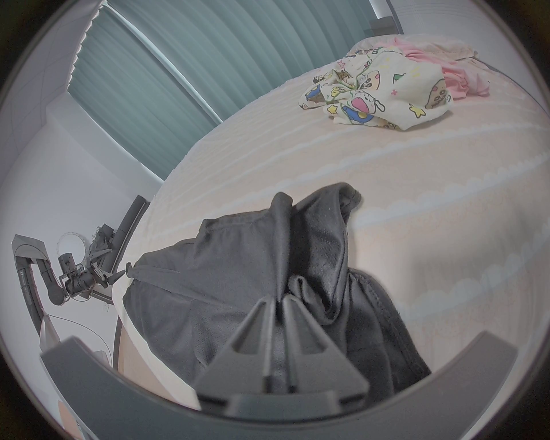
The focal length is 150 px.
### What distance separates pixel (188, 142) from the camera?
1584 millimeters.

### What distance separates pixel (354, 339) from the camera?
67 millimeters.

### What distance separates pixel (293, 125) from the camera?
289 millimeters.

### What distance separates pixel (179, 140) from the camera?
1543 millimeters.

### What distance separates pixel (310, 94) from the camera?
261 millimeters.

